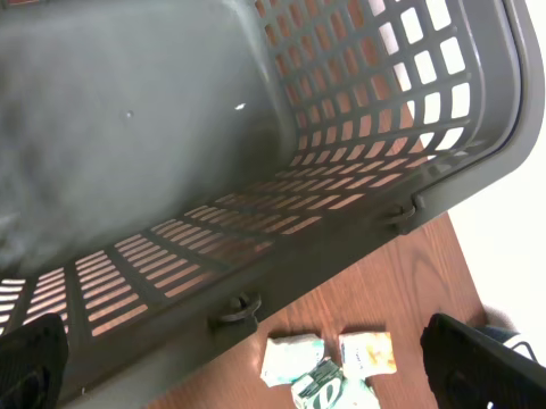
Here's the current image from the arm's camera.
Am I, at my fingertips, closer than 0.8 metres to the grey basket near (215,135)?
yes
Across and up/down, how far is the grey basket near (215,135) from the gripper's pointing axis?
left by 0.030 metres, down by 0.040 metres
